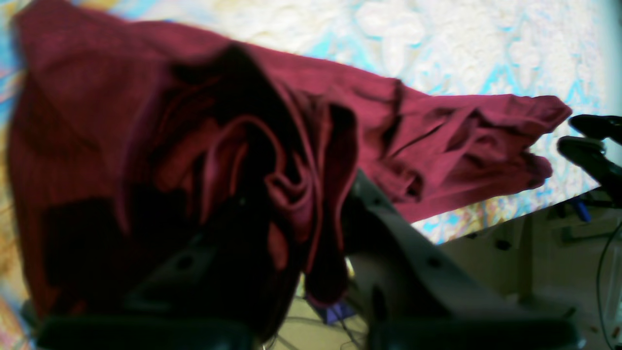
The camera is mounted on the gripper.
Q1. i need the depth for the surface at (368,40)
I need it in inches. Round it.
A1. The depth is 9 inches.

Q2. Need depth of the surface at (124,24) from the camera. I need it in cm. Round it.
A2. Roughly 14 centimeters from the viewpoint.

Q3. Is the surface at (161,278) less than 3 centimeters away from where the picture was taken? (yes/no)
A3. no

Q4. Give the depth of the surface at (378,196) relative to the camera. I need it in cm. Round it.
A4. I'd estimate 9 centimeters.

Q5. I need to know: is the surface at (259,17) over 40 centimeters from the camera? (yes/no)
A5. no

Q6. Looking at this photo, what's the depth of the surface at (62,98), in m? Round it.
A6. About 0.12 meters from the camera.

